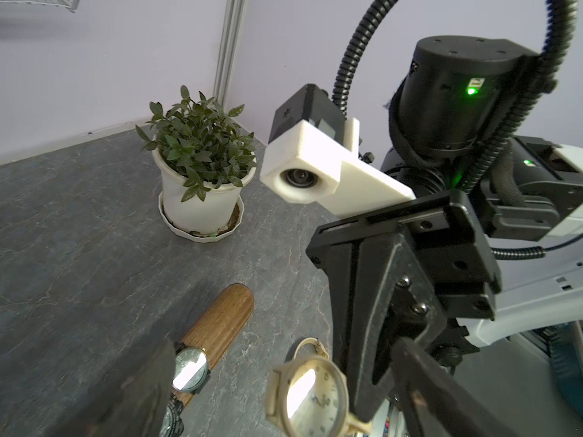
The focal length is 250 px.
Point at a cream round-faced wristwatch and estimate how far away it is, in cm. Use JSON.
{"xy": [310, 396], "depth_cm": 9.2}
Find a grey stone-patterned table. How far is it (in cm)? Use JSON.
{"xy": [39, 246], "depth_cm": 36.9}
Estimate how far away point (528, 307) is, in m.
0.31
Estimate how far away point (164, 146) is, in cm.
35.2
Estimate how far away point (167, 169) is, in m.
0.36
